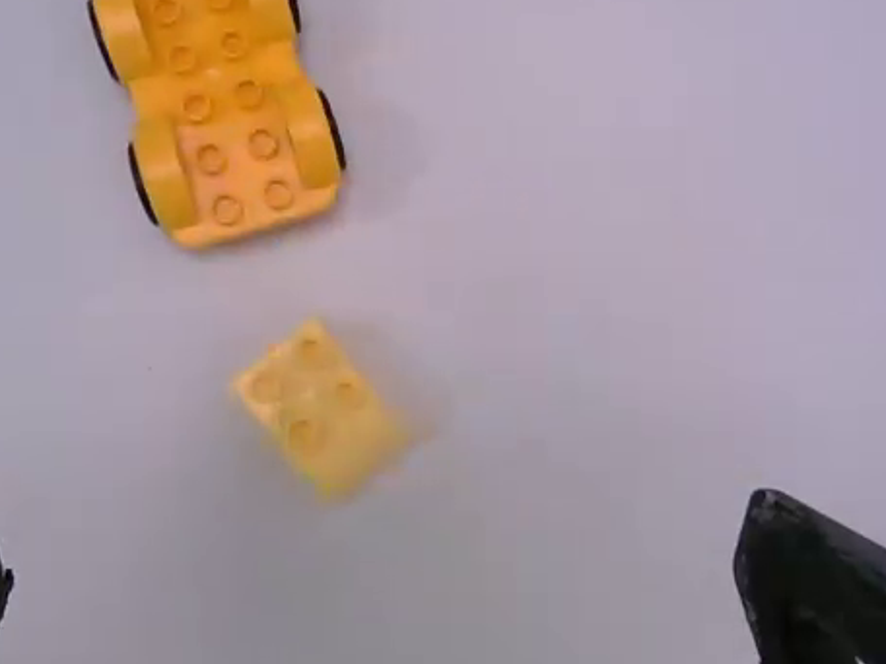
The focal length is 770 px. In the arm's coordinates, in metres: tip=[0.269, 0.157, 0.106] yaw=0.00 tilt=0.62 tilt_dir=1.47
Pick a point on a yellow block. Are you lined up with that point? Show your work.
Yellow block: at (323, 408)
Spot straight below the gripper: (338, 454)
Gap right in the picture: about -0.004 m
Gap up in the picture: about 0.013 m
Picture right, in the arm's axes = (cos(yaw), sin(yaw)) = (cos(0.00), sin(0.00)) = (1.000, 0.000)
Picture up, in the arm's axes = (-sin(yaw), cos(yaw)) = (0.000, 1.000)
Move = gap right * picture right + gap up * picture up = -0.004 * (1.000, 0.000) + 0.013 * (0.000, 1.000) = (-0.004, 0.013) m
Target = tip + move = (0.269, 0.157) + (-0.004, 0.013) = (0.265, 0.170) m
Length of the move = sqrt((-0.004)^2 + 0.013^2) = 0.014 m
Lined up (within 0.02 m)? 0.014 < 0.02, so yes
